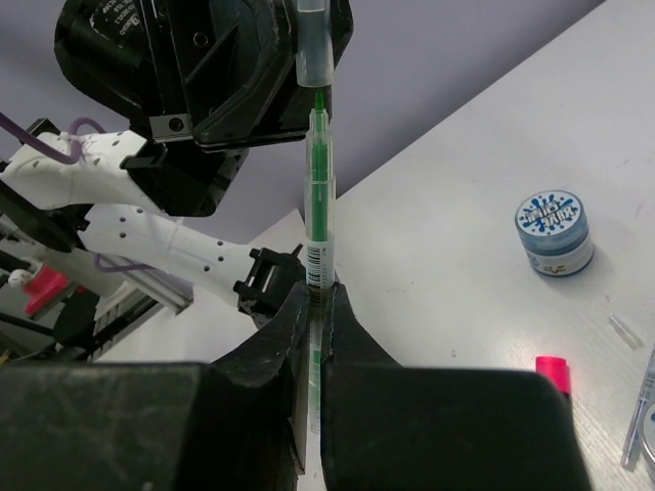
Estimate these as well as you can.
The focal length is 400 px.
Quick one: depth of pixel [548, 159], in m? Roughly 0.53 meters.
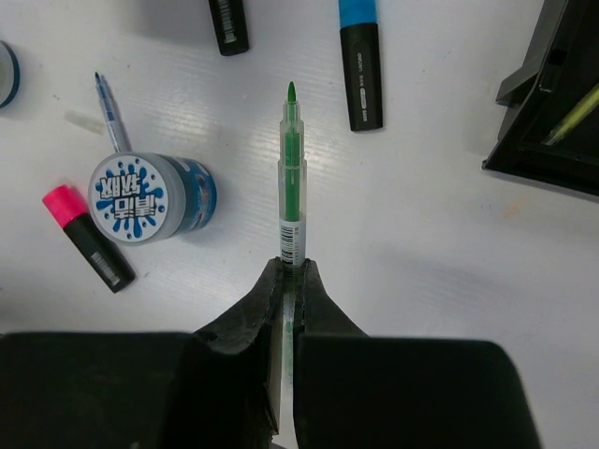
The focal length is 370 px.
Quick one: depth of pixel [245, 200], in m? Roughly 0.30 meters.
